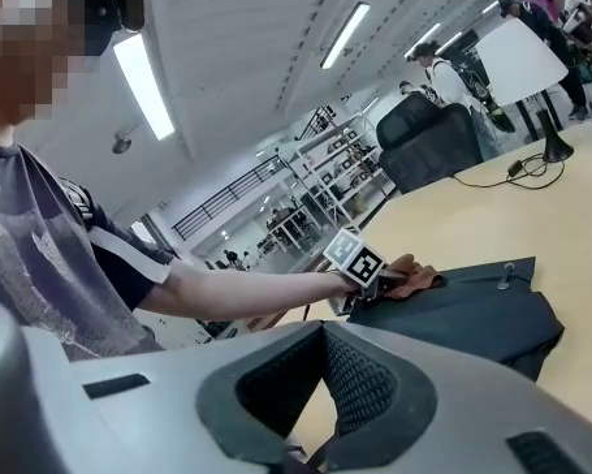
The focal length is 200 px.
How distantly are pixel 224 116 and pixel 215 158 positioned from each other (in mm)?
809

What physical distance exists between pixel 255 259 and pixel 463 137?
368.5 cm

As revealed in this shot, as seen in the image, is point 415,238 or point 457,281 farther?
point 415,238

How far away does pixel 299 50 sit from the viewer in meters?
2.27

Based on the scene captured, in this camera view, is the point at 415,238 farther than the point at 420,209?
No

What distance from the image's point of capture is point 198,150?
3.07 m

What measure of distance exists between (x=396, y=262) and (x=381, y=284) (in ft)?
0.26

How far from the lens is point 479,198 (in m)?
0.42

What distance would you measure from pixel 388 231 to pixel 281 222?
3184mm

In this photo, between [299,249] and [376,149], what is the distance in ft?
9.01

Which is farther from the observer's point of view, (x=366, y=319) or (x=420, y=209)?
(x=420, y=209)

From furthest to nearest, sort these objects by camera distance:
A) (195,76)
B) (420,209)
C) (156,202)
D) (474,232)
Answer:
(156,202) > (195,76) > (420,209) > (474,232)

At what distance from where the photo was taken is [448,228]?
44.5cm

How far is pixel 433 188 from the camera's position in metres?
0.72

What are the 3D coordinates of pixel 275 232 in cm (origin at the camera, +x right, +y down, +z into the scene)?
(-41.0, -8.9, 387.1)

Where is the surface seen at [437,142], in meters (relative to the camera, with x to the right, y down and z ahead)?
(0.639, -0.436, 0.701)

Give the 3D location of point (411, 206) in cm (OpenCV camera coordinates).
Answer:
(49.8, -13.2, 75.2)

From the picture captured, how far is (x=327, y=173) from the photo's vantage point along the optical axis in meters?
3.58

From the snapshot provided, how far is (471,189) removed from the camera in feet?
1.59

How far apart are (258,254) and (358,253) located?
3.65 metres

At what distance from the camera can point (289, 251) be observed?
3893 millimetres

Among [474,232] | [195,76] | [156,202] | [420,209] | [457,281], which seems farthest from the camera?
[156,202]

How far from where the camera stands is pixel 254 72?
2.24 metres
